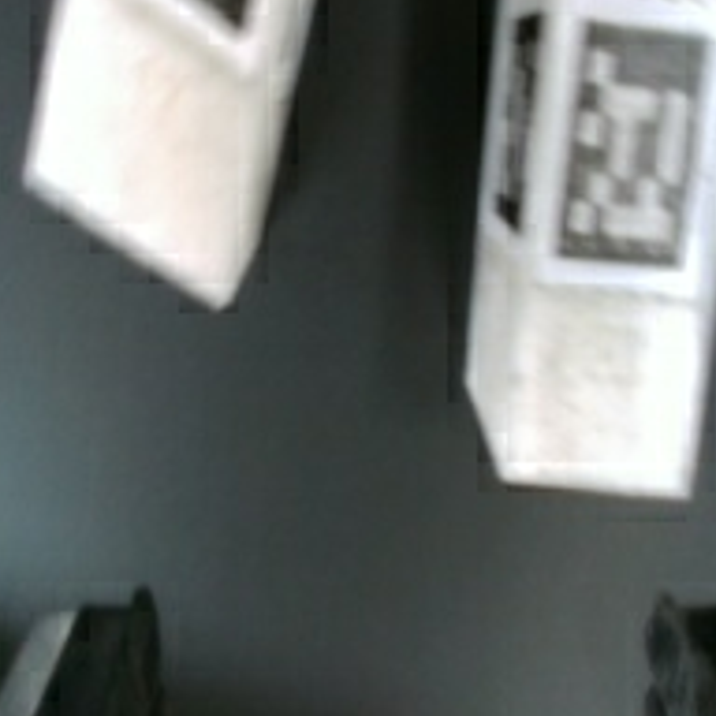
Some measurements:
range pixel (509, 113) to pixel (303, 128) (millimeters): 39
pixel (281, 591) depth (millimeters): 128
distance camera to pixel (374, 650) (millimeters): 130
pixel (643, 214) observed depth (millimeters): 86
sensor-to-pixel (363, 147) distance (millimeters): 114
